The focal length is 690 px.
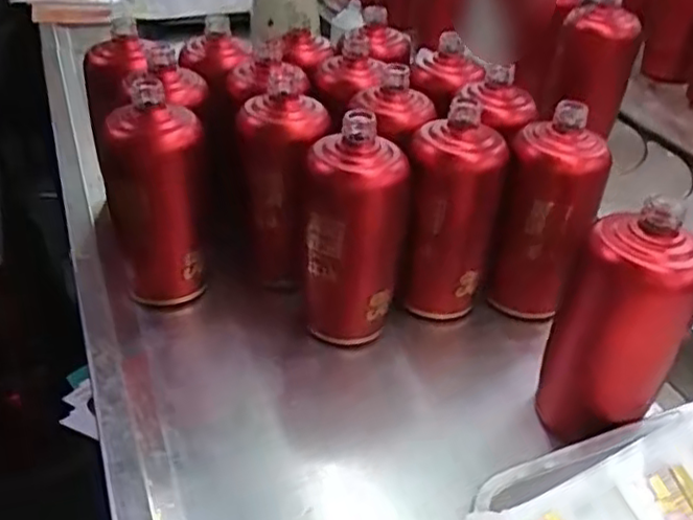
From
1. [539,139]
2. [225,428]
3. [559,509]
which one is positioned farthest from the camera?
[539,139]

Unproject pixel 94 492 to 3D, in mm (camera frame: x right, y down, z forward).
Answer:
(-443, 408, 1201)

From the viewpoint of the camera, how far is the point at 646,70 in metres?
1.124

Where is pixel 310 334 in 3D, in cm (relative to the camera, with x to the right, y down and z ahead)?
(-3.0, 6.3, 58.4)

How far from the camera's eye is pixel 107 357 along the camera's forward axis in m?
0.545

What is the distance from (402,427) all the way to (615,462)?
0.497 ft

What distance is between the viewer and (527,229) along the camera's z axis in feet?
1.962

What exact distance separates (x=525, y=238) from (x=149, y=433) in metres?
0.349

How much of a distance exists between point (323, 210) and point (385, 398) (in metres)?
0.158

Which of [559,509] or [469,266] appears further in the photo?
[469,266]

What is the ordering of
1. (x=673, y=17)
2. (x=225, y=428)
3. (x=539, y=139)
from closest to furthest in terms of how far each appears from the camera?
(x=225, y=428), (x=539, y=139), (x=673, y=17)

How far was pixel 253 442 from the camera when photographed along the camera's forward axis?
0.508 meters

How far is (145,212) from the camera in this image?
577 mm

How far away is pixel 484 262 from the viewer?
596 millimetres

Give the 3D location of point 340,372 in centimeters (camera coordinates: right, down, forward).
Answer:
(-0.5, 9.4, 57.3)

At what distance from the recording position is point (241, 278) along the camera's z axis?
25.79 inches

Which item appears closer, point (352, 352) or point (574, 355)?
point (574, 355)

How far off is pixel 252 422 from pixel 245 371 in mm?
58

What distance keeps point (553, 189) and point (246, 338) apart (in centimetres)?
29.4

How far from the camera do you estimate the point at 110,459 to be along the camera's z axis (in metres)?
0.467

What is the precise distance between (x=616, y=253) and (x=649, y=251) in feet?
0.067

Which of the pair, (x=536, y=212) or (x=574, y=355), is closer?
(x=574, y=355)

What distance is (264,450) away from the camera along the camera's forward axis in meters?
0.497
